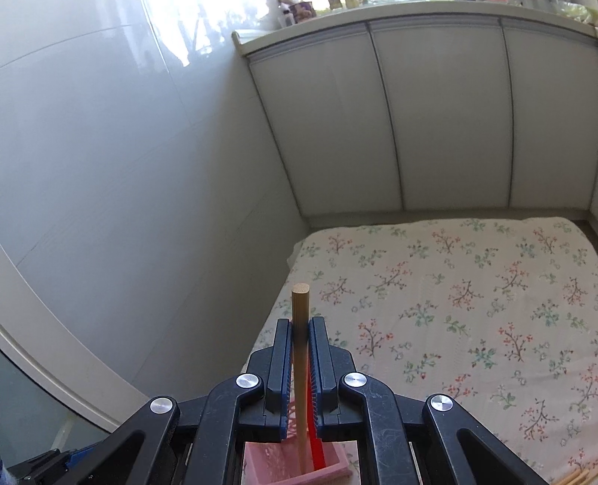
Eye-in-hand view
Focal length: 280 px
> Which has the lower depth value, the spot at (296,44) or the spot at (405,229)?
Closer: the spot at (405,229)
> Along the camera's viewing axis, how much farther is the spot at (256,284) than the spot at (219,327)?
144 millimetres farther.
> the spot at (65,219) or the spot at (432,224) nearer to camera
The spot at (65,219).
> How far is it from the spot at (65,219) over to the spot at (432,224)?
616 millimetres
